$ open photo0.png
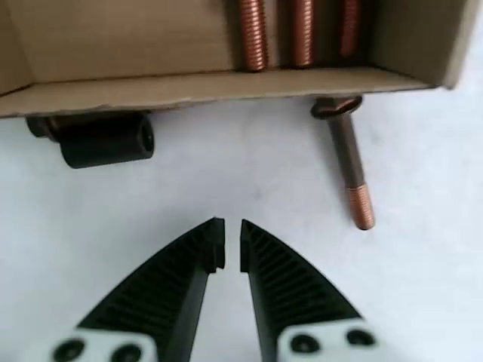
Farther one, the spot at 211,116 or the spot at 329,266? spot at 329,266
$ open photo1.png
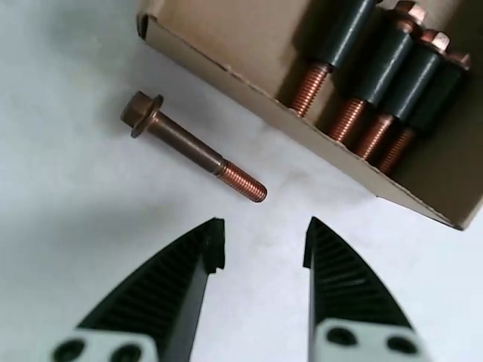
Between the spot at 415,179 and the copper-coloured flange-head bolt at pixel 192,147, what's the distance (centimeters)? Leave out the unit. 11.4
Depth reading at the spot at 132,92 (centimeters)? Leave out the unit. 15.0
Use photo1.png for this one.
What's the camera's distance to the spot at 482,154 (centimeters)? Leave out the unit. 15.2
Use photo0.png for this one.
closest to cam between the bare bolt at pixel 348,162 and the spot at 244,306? bare bolt at pixel 348,162
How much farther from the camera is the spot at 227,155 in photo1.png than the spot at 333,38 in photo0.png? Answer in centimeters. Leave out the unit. 3.4
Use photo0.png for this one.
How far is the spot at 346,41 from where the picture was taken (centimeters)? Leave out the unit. 12.9
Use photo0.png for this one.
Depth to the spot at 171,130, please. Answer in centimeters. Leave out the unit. 15.8
